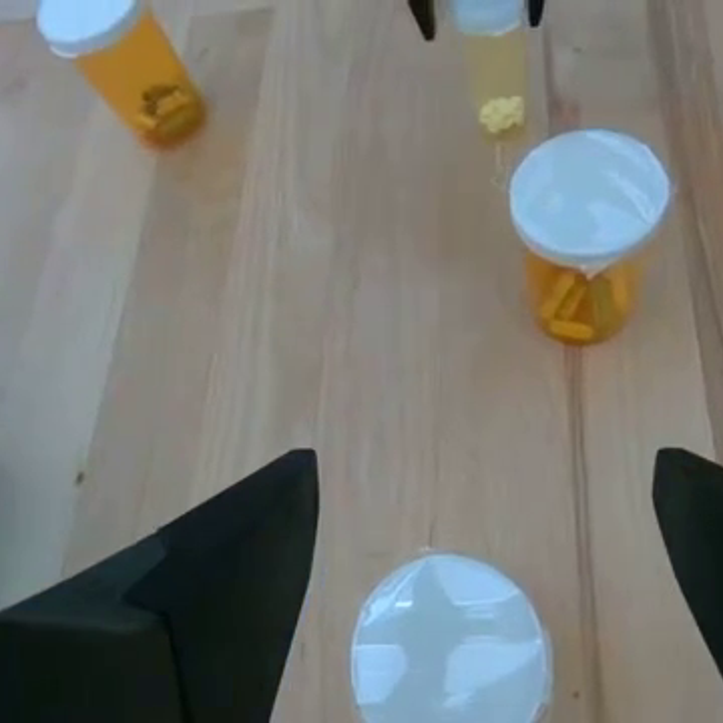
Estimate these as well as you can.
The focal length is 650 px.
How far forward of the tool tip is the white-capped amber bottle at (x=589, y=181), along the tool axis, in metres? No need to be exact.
0.10 m
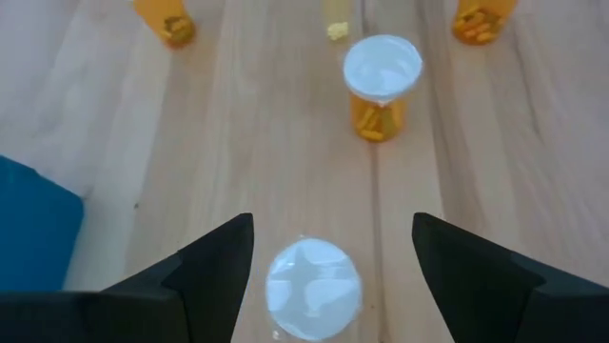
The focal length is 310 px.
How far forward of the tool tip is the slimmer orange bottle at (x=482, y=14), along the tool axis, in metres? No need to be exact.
0.16 m
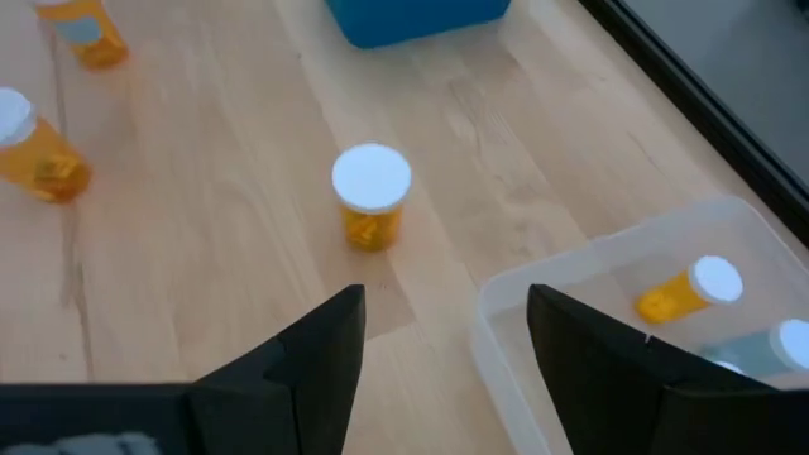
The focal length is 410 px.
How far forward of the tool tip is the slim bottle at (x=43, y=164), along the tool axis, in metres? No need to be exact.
0.16 m
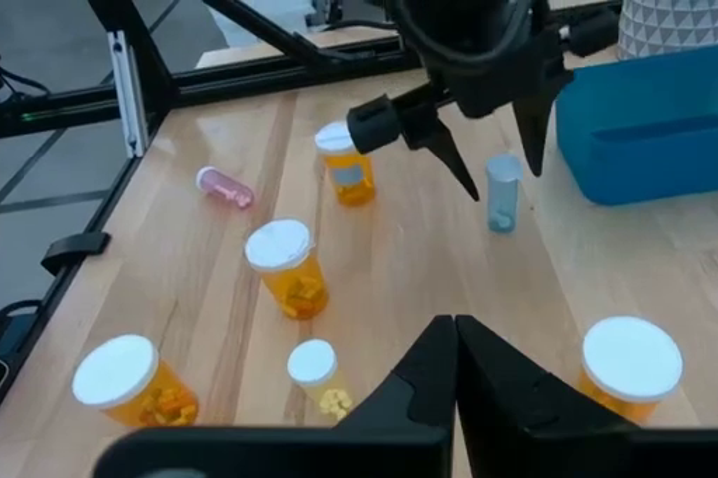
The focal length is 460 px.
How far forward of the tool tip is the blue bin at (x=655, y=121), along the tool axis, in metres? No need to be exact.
0.37 m
